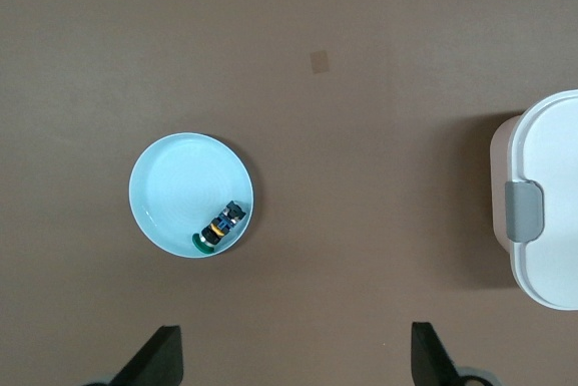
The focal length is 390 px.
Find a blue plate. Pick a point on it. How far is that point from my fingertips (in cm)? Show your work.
Where the fingertips would meet: at (299, 330), depth: about 16.4 cm
Blue plate: at (187, 174), depth: about 57.3 cm
Ahead = object depth - fingertip depth = 57.3 - 16.4 = 40.9 cm
Right of the fingertips: about -19.0 cm
Down from the fingertips: about -7.5 cm
Distance = sqrt(ahead^2 + right^2 + down^2) = sqrt(40.9^2 + (-19.0)^2 + (-7.5)^2) = 45.7 cm
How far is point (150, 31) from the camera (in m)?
0.55
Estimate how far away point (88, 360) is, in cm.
63.3
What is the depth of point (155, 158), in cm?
56.9
